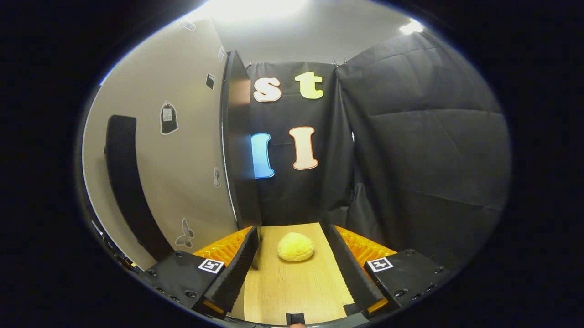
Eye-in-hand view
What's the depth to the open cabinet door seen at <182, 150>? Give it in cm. 17.2 centimeters
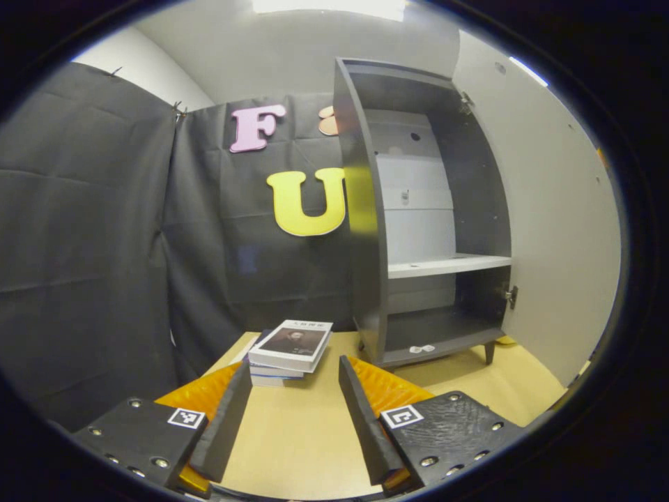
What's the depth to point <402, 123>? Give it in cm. 62.5 centimeters
